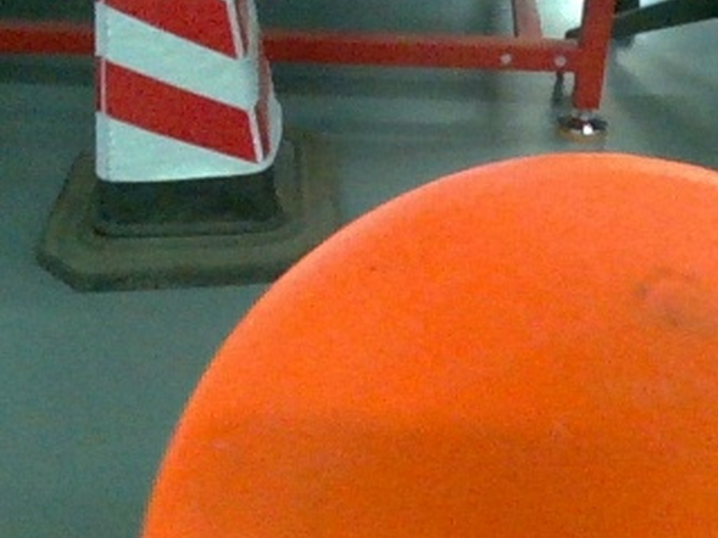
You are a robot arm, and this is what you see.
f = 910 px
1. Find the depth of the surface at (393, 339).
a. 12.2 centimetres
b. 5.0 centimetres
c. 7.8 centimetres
c. 7.8 centimetres
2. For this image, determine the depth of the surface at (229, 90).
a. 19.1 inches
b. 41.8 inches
b. 41.8 inches
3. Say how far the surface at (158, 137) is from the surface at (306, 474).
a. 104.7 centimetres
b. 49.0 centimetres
a. 104.7 centimetres
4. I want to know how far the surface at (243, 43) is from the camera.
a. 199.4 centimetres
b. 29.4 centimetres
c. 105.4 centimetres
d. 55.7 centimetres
c. 105.4 centimetres
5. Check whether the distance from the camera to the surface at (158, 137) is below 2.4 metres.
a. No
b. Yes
b. Yes
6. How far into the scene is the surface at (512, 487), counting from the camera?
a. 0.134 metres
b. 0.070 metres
b. 0.070 metres
